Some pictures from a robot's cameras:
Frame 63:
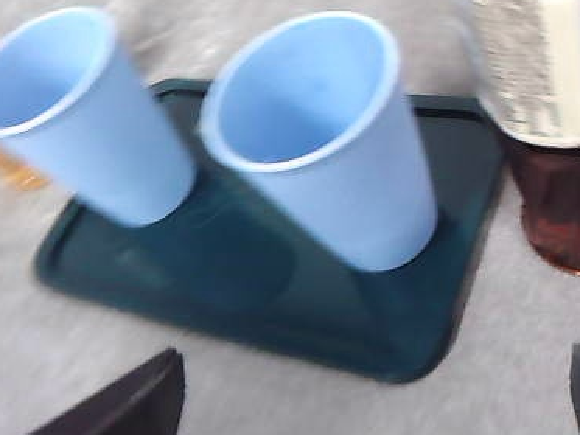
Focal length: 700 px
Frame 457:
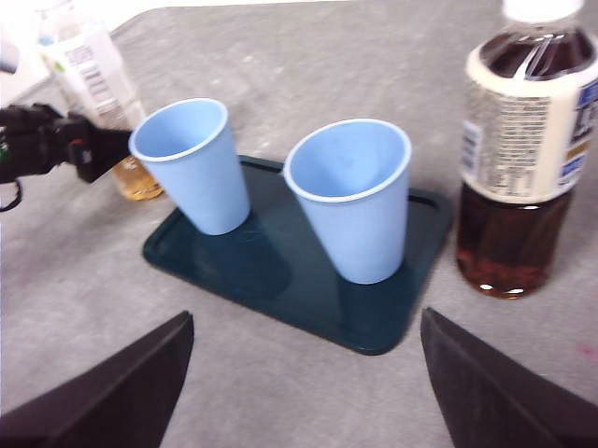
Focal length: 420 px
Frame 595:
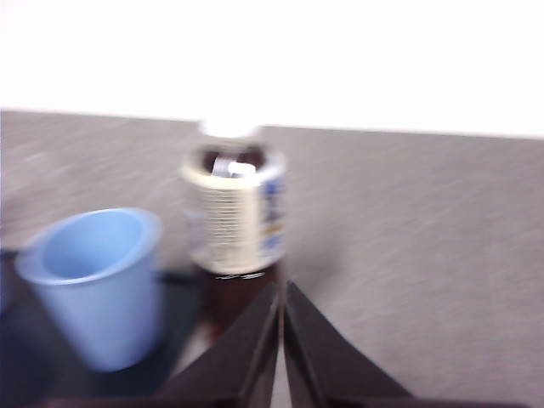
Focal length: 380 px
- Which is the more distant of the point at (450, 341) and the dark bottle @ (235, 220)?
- the point at (450, 341)
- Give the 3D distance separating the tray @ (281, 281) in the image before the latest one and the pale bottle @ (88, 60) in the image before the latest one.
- 243 mm
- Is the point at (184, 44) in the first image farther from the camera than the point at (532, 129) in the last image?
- no
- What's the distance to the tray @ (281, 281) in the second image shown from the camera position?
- 351 mm
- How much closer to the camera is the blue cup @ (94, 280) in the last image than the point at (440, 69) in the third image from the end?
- 158 mm
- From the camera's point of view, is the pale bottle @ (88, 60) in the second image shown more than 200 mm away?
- yes
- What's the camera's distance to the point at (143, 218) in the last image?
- 293 mm
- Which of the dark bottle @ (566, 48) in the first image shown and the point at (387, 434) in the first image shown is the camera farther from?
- the point at (387, 434) in the first image shown
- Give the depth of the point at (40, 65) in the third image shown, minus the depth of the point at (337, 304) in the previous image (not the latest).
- 406 mm
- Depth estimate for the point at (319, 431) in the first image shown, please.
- 319 mm
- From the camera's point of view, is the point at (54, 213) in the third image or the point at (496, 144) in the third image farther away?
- the point at (496, 144) in the third image
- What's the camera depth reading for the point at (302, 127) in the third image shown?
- 724 mm
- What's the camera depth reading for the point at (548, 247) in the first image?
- 304 mm
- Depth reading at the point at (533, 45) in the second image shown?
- 184 mm
